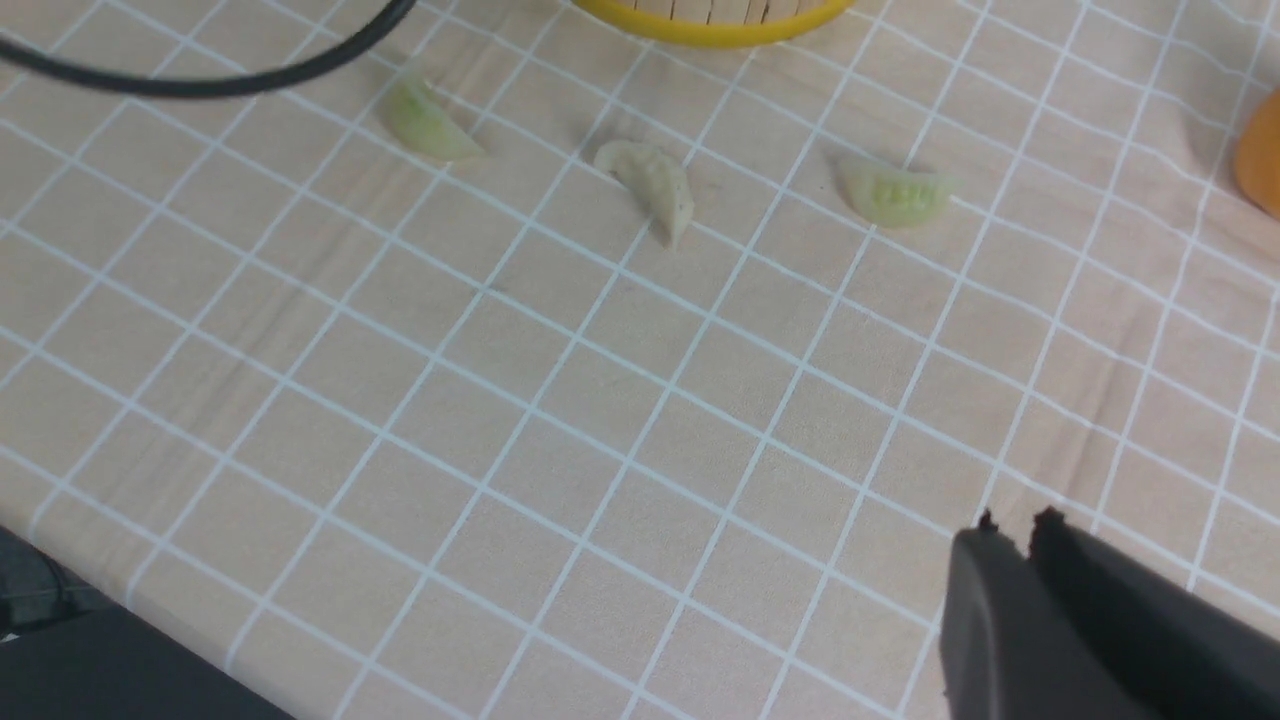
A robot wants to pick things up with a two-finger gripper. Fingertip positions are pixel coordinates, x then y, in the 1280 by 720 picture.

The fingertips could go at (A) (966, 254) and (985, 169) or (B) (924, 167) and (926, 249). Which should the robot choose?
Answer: B

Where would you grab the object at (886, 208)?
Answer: [[890, 259], [900, 160]]

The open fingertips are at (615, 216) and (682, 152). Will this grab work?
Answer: Yes

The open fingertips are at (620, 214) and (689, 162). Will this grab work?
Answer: Yes

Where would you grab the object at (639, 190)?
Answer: [[622, 210], [686, 163]]

